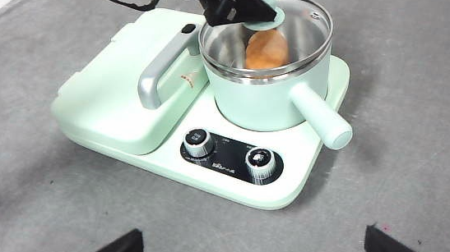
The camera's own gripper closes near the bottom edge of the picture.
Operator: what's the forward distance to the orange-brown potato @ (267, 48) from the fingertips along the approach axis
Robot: 33.9 cm
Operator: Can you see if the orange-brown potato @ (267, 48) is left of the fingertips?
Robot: No
